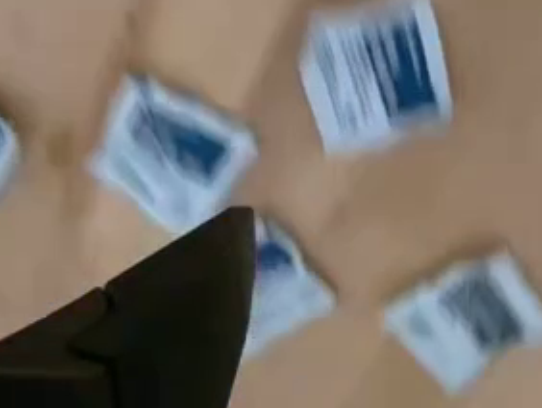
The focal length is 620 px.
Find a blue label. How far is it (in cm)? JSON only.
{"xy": [189, 147], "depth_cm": 22.2}
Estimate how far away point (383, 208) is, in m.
0.23
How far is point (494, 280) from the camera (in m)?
0.24
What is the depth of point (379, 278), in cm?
24.2
